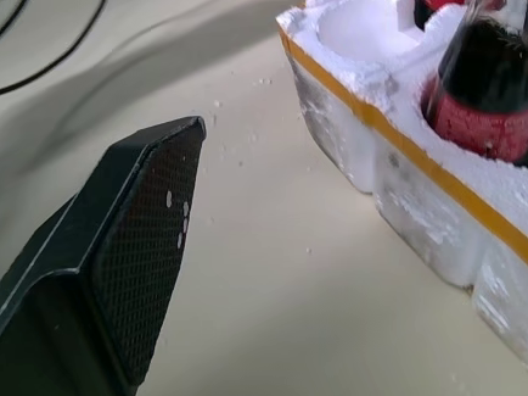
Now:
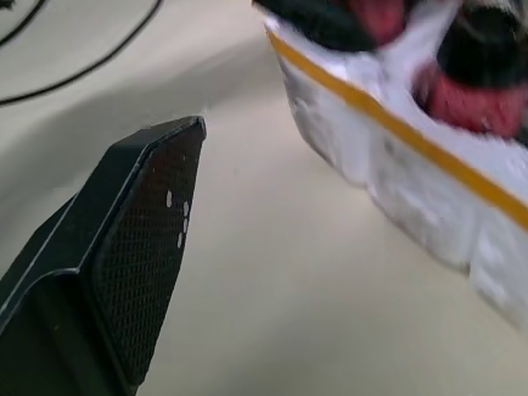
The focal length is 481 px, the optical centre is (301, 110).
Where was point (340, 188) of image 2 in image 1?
[346, 193]
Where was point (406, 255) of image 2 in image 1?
[409, 269]
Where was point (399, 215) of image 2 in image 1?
[403, 228]
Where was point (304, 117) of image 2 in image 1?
[313, 119]
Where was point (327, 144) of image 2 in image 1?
[334, 149]
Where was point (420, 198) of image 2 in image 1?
[423, 215]
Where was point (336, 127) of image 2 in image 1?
[342, 134]
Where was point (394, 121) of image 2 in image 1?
[398, 136]
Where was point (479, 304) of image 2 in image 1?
[481, 327]
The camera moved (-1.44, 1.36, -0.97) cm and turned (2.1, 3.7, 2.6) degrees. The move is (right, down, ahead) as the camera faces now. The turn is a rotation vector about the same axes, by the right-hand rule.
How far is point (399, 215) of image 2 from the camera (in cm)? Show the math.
In image 1: (403, 228)
Lens distortion: small
Corrected for the turn = (403, 228) rotated by (-2.1, -3.7, -2.6) degrees = (377, 241)
Parallax in y = 241 − 215 = 26 px
Pixels from centre = 241 − 110 = 131 px
Depth = (focal length × move down − pixels from centre × move ahead) ÷ parallax = (481 × 1.36 − 131 × (-0.97)) ÷ 26 = (654.16 − (-127.07)) ÷ 26 = 781.23 ÷ 26 = 30.0 cm
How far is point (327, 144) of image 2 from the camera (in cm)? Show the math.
In image 1: (334, 149)
Lens distortion: small
Corrected for the turn = (334, 149) rotated by (-2.1, -3.7, -2.6) degrees = (305, 166)
Parallax in x = 305 − 327 = -22 px
Pixels from centre = 305 − 301 = 4 px
Depth = (focal length × move right − pixels from centre × move ahead) ÷ parallax = (481 × (-1.44) − 4 × (-0.97)) ÷ (-22) = (-692.64 − (-3.88)) ÷ (-22) = -688.76 ÷ (-22) = 31.3 cm
